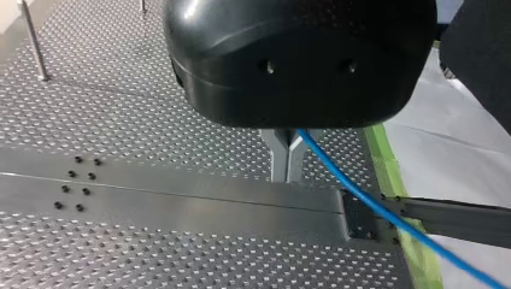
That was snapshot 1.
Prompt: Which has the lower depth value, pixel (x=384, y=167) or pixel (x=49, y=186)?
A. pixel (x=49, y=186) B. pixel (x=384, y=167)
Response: A. pixel (x=49, y=186)

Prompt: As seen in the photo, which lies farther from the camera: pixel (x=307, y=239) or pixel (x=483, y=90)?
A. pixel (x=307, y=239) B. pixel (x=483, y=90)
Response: B. pixel (x=483, y=90)

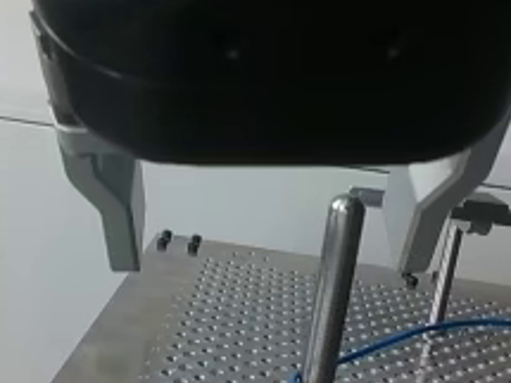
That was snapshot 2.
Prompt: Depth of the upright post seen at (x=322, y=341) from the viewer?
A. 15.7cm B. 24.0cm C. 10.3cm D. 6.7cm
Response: B. 24.0cm

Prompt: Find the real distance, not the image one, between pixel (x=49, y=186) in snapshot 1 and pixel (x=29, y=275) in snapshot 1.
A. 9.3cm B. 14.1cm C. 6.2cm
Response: B. 14.1cm

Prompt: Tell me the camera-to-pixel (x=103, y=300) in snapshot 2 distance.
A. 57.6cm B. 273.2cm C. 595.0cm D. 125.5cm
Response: D. 125.5cm

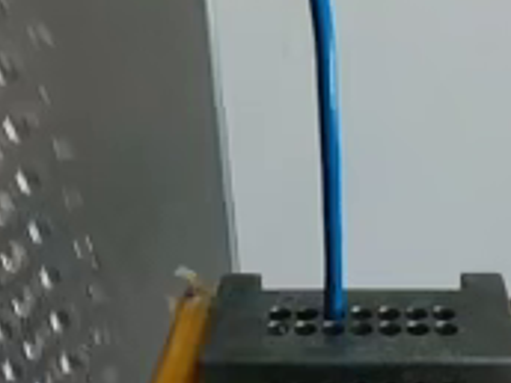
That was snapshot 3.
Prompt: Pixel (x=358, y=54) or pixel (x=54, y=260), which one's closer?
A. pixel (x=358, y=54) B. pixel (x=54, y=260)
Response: B. pixel (x=54, y=260)

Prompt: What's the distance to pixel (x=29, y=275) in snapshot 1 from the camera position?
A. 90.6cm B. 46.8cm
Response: B. 46.8cm

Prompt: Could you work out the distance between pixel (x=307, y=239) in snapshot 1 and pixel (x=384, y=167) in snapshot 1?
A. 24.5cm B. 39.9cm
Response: A. 24.5cm

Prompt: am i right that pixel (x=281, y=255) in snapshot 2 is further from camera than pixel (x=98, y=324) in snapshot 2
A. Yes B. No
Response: A. Yes

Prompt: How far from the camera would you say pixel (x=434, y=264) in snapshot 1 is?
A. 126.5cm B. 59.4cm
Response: B. 59.4cm

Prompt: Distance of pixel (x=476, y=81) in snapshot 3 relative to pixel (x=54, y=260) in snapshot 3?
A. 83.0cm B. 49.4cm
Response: A. 83.0cm

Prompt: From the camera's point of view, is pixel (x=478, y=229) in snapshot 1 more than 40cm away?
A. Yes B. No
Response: A. Yes

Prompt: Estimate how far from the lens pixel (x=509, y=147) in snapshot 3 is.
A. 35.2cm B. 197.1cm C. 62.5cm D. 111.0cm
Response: D. 111.0cm

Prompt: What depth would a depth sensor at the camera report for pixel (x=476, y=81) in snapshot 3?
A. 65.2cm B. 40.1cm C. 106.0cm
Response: C. 106.0cm

